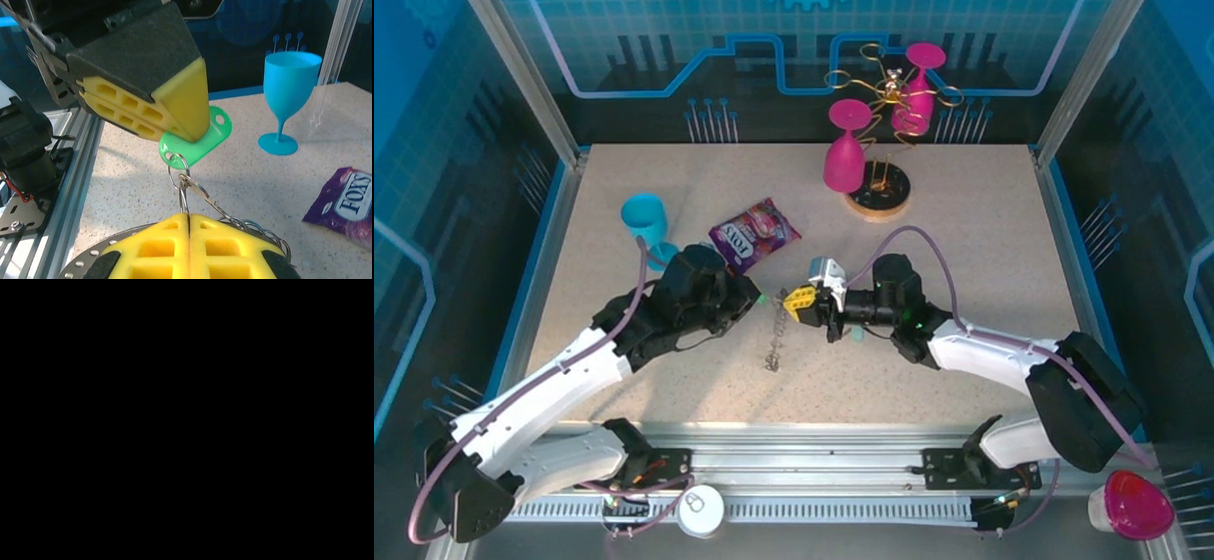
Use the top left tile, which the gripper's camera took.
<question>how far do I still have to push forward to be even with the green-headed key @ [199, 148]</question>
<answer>1.6in</answer>
